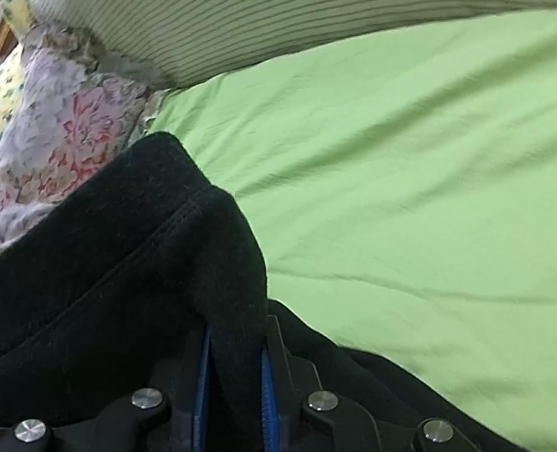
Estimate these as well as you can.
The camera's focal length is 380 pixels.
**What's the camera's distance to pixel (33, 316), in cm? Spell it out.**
Ten centimetres

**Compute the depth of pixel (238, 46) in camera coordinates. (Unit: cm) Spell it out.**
Forty-four centimetres

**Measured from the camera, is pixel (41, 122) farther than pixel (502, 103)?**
Yes

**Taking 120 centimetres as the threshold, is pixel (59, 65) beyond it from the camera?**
No

